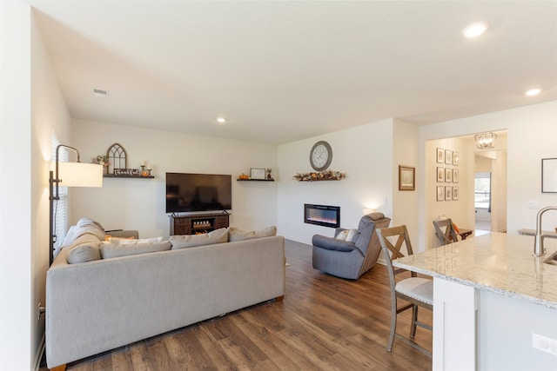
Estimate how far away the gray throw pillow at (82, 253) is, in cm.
208.4
